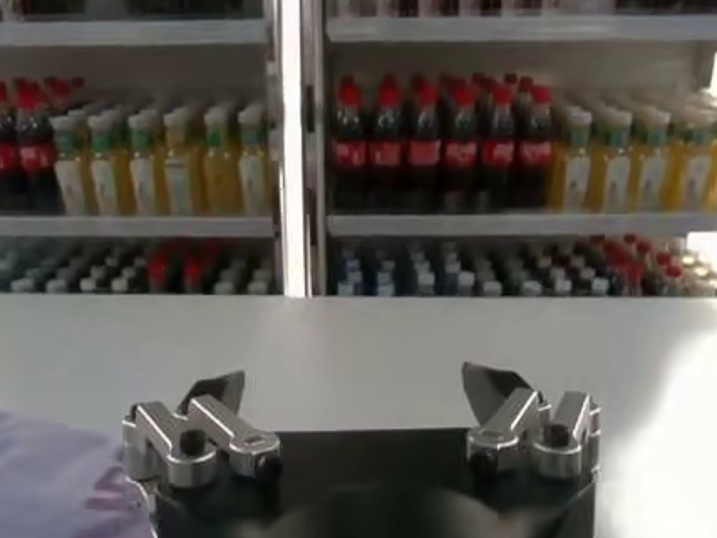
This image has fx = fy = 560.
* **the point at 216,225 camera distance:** 107.1 cm
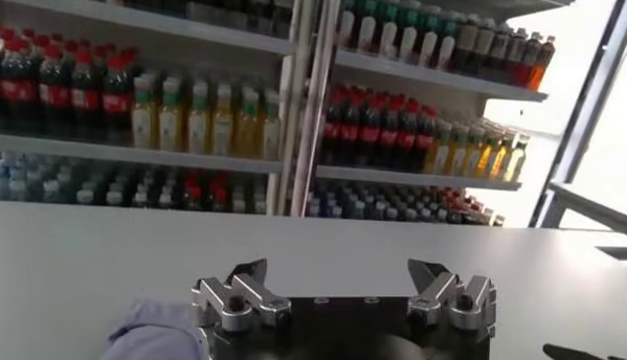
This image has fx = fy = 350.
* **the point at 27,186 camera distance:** 95.4 cm
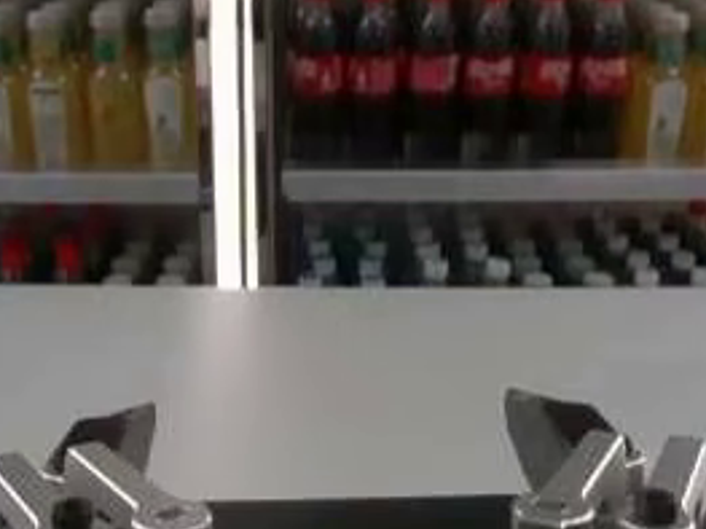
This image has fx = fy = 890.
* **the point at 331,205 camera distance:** 136.7 cm
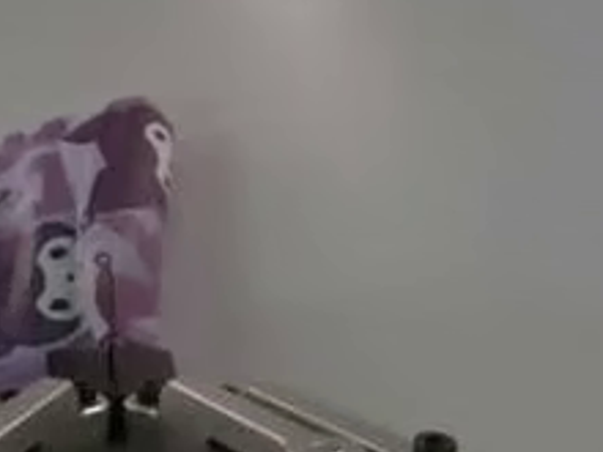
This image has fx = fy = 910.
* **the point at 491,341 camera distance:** 21.8 cm
